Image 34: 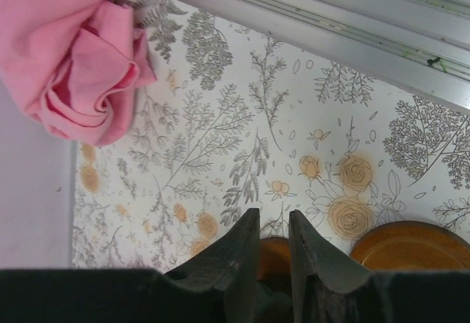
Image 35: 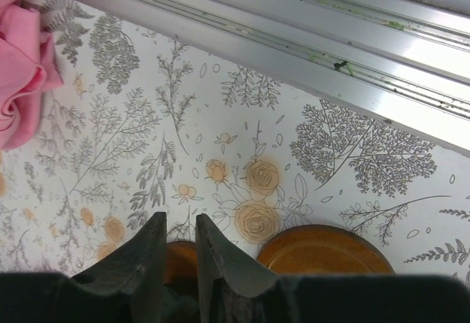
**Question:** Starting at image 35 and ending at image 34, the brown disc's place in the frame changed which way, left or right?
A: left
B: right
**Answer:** B: right

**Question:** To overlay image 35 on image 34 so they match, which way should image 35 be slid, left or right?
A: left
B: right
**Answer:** B: right

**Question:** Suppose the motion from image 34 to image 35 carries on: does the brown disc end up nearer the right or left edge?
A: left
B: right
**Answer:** A: left

